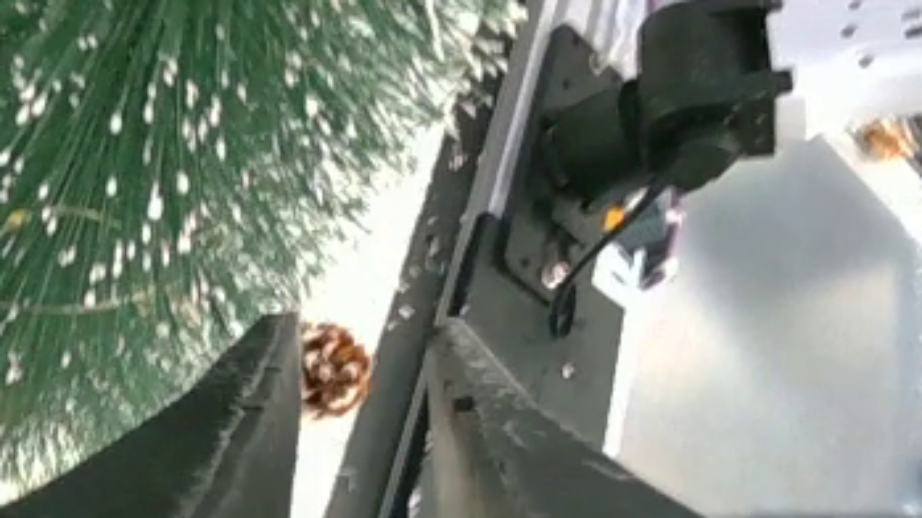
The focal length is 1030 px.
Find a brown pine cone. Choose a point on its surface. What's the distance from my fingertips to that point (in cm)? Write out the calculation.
Where the fingertips would meet: pixel (360, 342), depth ≈ 14.9 cm
Brown pine cone: pixel (331, 358), depth ≈ 43.7 cm
Forward = object depth - fingertip depth = 43.7 - 14.9 = 28.8 cm
Right of the fingertips ≈ -1.6 cm
Down from the fingertips ≈ 4.4 cm
Straight-line distance = √(forward² + right² + down²) = √(28.8² + (-1.6)² + 4.4²) = 29.2 cm
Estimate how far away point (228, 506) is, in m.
0.084
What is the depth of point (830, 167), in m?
0.892
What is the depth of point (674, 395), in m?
0.640
